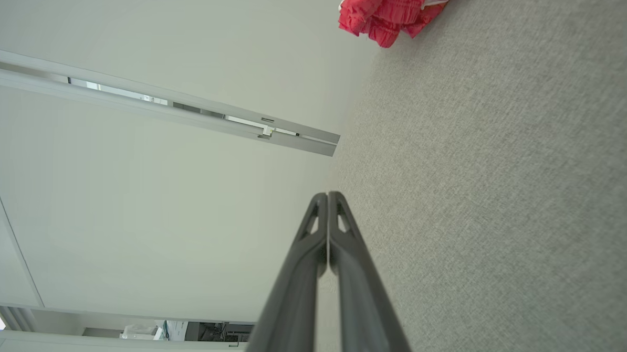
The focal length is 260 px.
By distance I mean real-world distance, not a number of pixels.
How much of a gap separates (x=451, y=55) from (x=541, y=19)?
0.230 feet

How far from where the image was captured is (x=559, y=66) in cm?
13.1

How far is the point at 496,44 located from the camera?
171 millimetres

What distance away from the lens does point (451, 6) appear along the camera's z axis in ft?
0.730

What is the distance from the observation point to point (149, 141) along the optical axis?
2.396 ft

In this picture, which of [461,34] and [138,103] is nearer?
[461,34]

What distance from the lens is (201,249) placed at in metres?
0.972

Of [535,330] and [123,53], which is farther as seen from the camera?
[123,53]

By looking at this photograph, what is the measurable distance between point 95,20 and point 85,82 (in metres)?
0.146

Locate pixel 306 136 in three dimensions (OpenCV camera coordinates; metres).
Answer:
(-0.018, -0.121, 0.785)

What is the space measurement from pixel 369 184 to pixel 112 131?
29.17 inches

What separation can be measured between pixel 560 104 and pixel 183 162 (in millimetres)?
834

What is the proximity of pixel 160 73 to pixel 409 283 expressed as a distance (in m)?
0.718

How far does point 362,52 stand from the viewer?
674 millimetres

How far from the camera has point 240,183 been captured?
845 mm

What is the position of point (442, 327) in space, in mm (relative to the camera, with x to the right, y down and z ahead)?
(87, 102, 169)

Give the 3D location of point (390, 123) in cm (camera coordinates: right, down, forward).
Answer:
(8.4, -5.7, 27.7)

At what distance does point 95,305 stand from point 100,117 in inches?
34.10

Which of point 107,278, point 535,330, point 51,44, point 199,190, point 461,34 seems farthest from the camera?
point 107,278

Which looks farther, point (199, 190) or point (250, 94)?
point (199, 190)

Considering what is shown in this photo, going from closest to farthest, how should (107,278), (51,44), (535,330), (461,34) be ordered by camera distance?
(535,330) → (461,34) → (51,44) → (107,278)

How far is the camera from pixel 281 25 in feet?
2.048

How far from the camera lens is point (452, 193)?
0.181 meters
